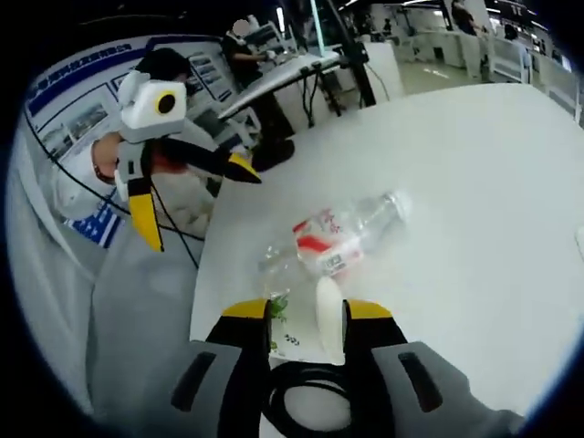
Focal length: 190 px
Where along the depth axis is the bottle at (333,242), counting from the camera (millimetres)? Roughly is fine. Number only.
155

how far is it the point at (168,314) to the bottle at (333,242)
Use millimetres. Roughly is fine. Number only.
295

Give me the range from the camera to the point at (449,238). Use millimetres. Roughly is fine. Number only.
155

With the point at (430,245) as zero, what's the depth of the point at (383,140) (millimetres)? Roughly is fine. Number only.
127

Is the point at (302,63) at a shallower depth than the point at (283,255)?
No.

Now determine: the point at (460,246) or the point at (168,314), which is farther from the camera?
point at (168,314)

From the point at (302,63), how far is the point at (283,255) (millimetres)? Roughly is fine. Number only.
352

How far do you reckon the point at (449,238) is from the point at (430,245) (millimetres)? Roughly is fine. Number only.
24

